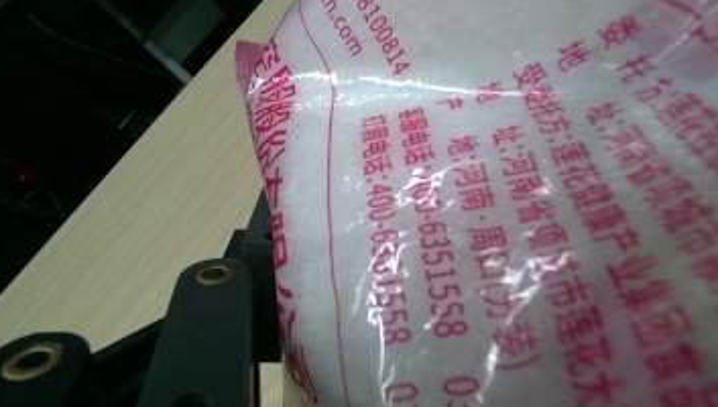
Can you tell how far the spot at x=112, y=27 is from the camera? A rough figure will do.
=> 132cm from the camera.
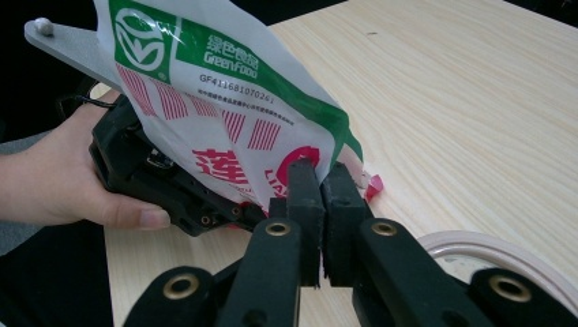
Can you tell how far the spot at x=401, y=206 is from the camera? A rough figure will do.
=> 24cm from the camera.
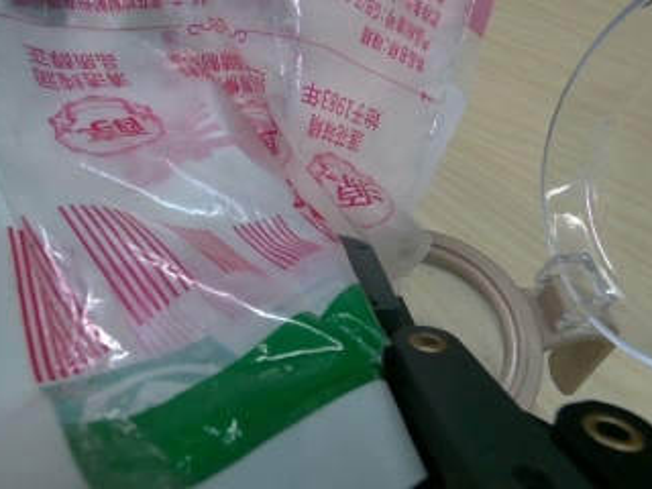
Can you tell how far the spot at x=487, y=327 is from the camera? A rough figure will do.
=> 15cm from the camera.
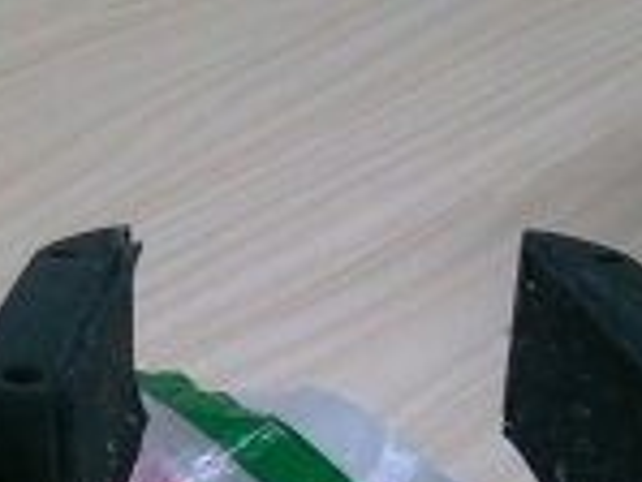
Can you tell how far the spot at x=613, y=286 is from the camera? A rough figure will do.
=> 10cm from the camera.
